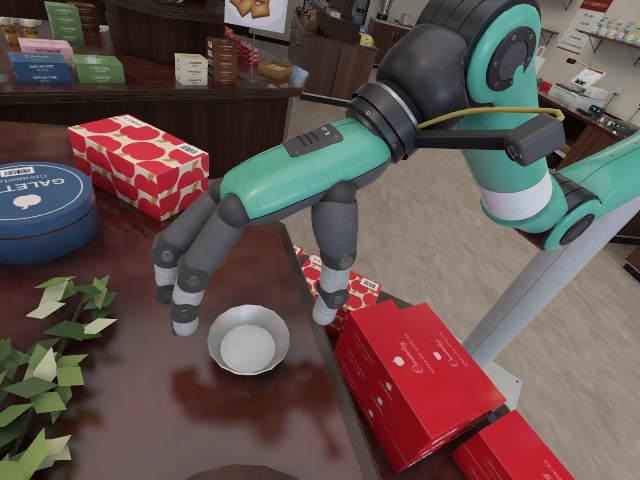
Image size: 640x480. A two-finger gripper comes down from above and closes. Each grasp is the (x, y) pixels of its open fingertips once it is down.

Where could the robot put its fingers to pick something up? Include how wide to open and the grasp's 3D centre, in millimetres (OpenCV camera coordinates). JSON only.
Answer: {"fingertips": [[200, 341], [295, 349]], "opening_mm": 90, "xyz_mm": [-68, 101, 324]}

